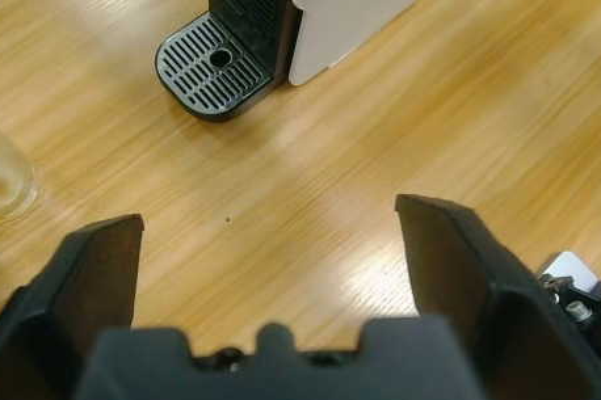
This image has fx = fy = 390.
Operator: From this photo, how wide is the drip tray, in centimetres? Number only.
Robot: 8.3
